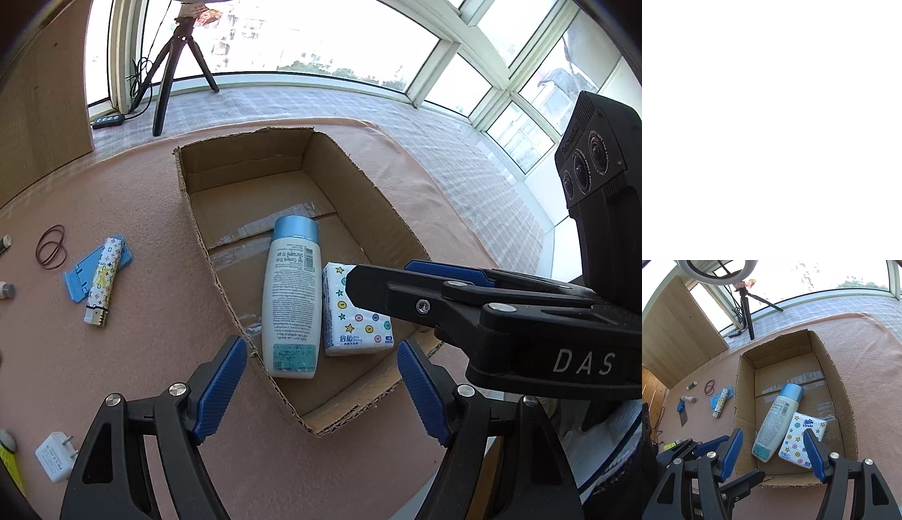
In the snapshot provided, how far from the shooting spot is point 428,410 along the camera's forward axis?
0.073m

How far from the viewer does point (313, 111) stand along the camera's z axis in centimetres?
42.1

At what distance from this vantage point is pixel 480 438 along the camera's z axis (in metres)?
0.046

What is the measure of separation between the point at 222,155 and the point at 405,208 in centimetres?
25.9

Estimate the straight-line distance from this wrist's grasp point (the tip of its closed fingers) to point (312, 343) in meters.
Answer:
0.046

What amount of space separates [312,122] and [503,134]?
1.384m

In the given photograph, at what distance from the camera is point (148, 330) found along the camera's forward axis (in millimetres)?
162

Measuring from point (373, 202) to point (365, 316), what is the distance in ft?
0.388

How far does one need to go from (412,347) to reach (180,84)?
569 mm

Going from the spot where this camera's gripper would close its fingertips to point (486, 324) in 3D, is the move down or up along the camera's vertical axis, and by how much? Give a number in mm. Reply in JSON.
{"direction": "up", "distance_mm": 23}

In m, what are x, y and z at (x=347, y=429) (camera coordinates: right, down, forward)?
(0.021, 0.134, 0.178)

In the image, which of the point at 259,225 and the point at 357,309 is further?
the point at 259,225

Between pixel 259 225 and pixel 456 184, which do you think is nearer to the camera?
pixel 259 225

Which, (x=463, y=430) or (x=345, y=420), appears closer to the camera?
(x=463, y=430)

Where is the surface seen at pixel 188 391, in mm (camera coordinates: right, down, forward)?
(-46, 41, 68)

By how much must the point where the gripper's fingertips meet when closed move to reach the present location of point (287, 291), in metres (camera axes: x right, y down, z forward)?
(-0.025, -0.021, 0.054)

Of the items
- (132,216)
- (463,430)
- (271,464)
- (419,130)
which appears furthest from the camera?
(419,130)

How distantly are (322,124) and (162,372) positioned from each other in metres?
0.443

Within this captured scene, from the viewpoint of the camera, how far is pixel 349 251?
26.3 centimetres

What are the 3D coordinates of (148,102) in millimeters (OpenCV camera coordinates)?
(-328, -322, 292)

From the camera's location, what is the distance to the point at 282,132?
0.779 feet

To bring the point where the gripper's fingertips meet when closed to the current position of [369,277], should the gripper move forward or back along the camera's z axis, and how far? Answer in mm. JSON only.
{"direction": "back", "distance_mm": 31}

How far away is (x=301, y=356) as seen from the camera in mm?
166

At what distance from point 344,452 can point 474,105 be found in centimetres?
160.3

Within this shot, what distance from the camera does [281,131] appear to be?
236 mm

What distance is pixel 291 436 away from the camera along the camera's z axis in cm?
16.3

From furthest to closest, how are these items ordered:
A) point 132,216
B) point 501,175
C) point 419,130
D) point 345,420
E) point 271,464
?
point 501,175 → point 419,130 → point 132,216 → point 271,464 → point 345,420
